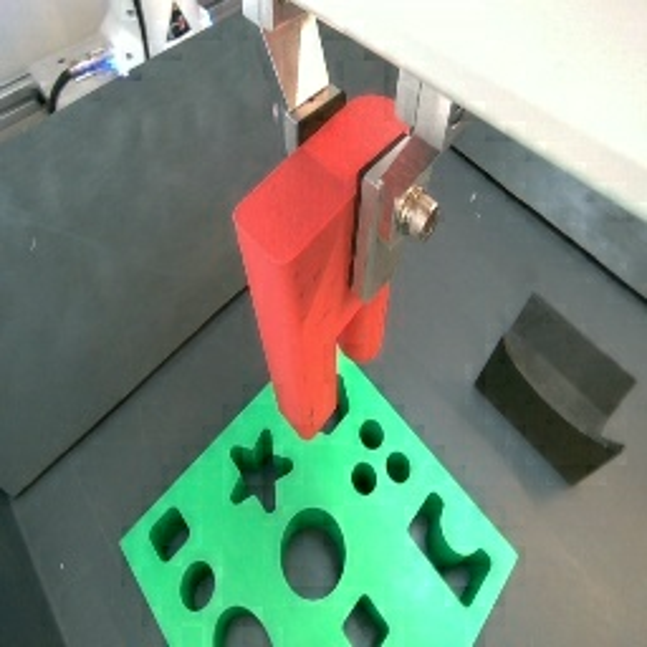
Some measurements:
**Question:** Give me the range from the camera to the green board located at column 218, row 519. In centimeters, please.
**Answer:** 32.2

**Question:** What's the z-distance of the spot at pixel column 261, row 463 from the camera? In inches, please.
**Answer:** 15.1

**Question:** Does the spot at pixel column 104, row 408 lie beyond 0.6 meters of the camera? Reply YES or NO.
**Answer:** NO.

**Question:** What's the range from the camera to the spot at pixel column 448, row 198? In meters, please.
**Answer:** 0.558

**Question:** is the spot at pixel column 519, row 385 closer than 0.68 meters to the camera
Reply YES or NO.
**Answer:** YES.

